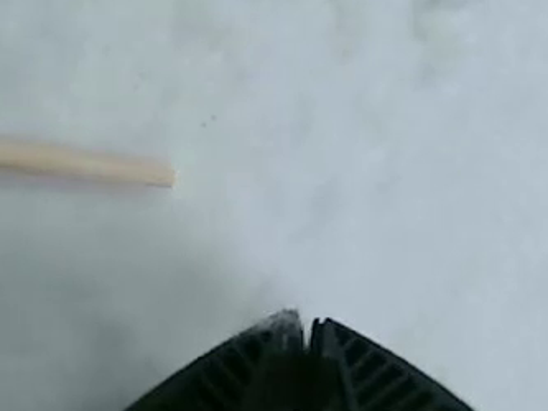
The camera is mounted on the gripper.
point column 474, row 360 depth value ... 15.5 centimetres
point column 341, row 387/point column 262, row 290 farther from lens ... Point column 262, row 290
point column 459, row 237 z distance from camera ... 15.9 centimetres
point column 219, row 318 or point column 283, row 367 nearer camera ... Point column 283, row 367
